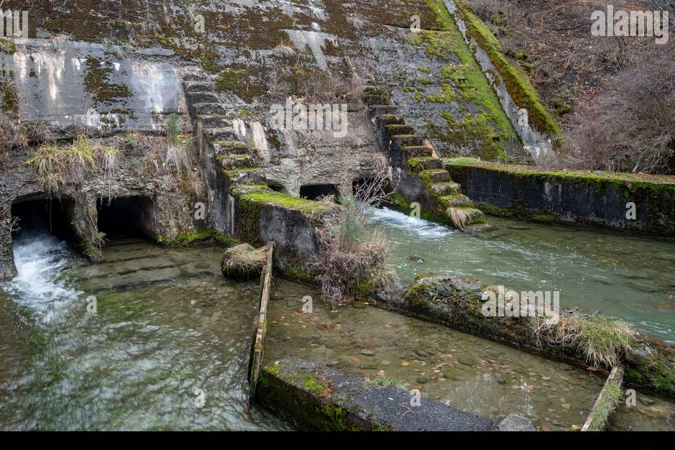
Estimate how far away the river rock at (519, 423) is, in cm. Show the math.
Edges: (496, 427), (536, 427)
Physical size: about 26.5 cm
Size in the image = 536 - 496 = 40 px
Focal length: about 500 px
Depth = focal length * physical size / size in the image = 500 * 26.5 / 40 = 331.2 cm
